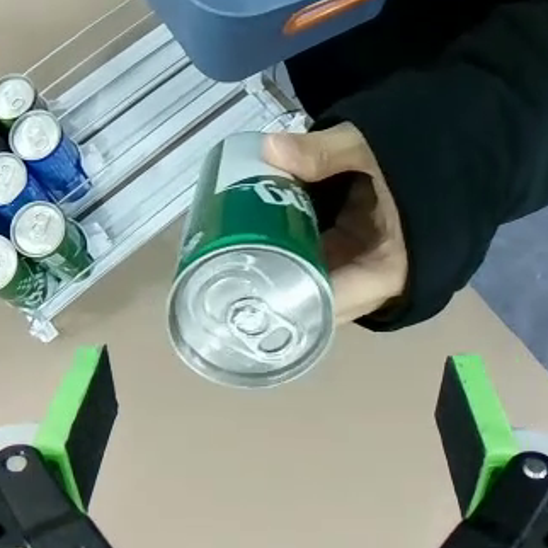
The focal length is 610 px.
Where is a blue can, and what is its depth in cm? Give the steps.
Position in the image: (46, 148)
Edge pixels: (34, 172), (70, 141)
Apparent span = sqrt((70 - 34)**2 + (172 - 141)**2) = 48 px
Real span ~ 4.6 cm
Distance = focal length * real span / apparent span = 610 * 4.6 / 48 = 58.5 cm
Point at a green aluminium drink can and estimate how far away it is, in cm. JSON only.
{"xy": [251, 298], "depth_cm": 21.0}
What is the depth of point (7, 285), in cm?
51.0
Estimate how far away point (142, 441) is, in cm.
59.8
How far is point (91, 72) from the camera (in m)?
0.728
